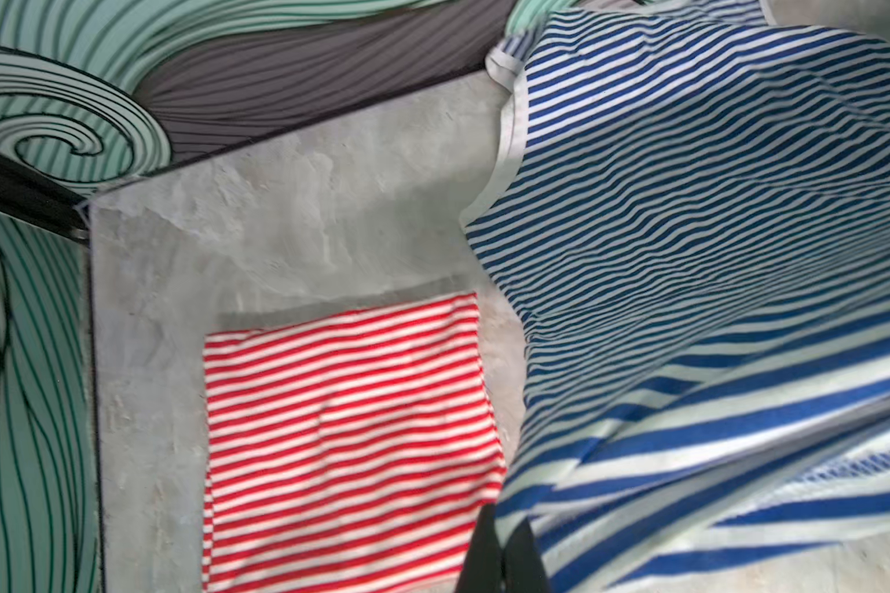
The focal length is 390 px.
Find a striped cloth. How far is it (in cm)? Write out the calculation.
Position in the image: (356, 463)
Edges: (206, 488), (498, 439)
Span in pixels = sqrt((498 - 206)^2 + (488 - 439)^2) = 296 px
Actual span: about 20.9 cm
Distance from the camera = focal length * actual span / span in pixels = 390 * 20.9 / 296 = 27.5 cm
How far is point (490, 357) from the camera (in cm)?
30.6
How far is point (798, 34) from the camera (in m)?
0.36
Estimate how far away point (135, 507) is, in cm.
29.2
